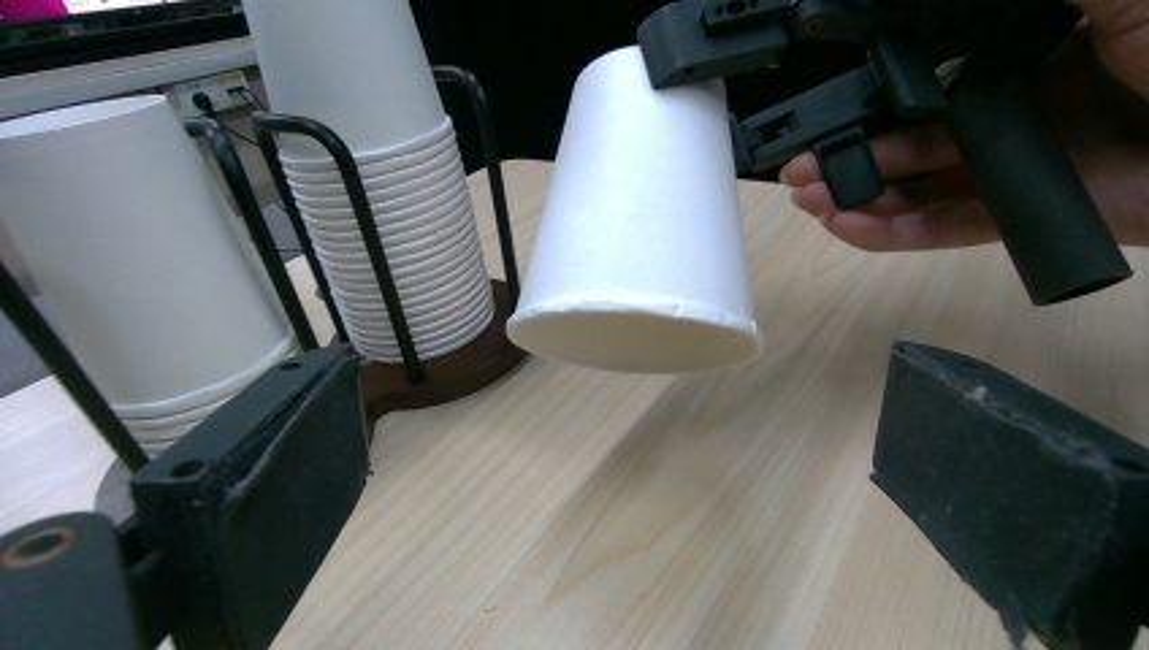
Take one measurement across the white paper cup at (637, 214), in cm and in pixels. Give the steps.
Actual size ≈ 5.9 cm
Opposite edges: (551, 191), (742, 244)
Size in the image = √((742 - 551)² + (244 - 191)²) = 198 px
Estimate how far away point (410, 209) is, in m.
0.24
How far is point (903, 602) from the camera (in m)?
0.17
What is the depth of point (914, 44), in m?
0.18
